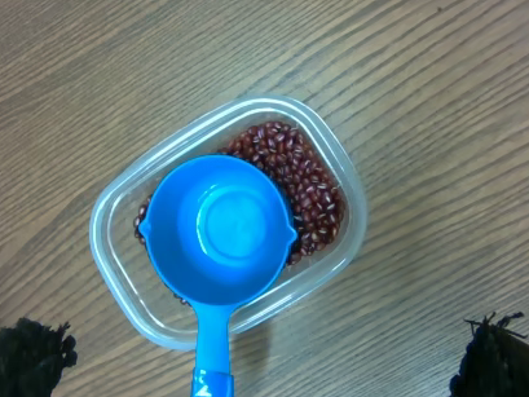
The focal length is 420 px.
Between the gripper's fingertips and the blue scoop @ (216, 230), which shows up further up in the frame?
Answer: the blue scoop @ (216, 230)
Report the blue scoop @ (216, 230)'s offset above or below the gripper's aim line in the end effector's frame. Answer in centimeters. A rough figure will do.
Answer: down by 6 cm
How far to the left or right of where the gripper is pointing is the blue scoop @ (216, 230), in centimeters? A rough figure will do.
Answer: left by 3 cm
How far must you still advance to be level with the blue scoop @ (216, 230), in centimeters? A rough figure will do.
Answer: 16 cm
